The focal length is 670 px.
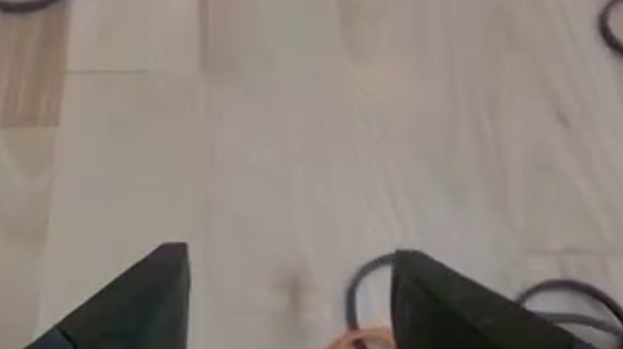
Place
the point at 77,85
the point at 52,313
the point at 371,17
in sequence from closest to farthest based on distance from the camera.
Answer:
1. the point at 52,313
2. the point at 77,85
3. the point at 371,17

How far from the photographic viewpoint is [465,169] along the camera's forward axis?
0.700 ft

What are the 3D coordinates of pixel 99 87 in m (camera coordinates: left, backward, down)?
(0.069, -0.209, -0.028)

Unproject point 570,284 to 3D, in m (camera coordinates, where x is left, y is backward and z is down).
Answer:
(-0.073, -0.201, 0.031)

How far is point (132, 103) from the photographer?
20.8 centimetres

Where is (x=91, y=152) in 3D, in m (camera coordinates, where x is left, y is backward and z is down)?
(0.068, -0.199, -0.007)

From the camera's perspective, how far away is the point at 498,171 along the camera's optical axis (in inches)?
8.45

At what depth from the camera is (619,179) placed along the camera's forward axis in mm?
219

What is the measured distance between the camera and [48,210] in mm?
189

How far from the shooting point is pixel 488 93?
0.227 metres

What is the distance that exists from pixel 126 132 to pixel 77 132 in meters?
0.015

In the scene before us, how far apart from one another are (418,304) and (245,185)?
0.368 ft

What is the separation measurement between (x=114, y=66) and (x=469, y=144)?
4.61 inches

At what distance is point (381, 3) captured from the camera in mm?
237

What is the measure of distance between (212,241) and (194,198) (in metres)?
0.015

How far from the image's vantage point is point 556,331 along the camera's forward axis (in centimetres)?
8.0

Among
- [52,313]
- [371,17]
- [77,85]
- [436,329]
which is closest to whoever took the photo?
[436,329]

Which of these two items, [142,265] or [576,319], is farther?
[576,319]

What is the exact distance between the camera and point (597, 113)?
0.229m

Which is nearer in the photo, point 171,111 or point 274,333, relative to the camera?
point 274,333

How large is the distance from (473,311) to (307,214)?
11.7cm

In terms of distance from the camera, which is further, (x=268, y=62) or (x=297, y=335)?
(x=268, y=62)

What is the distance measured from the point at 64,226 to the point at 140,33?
0.072m
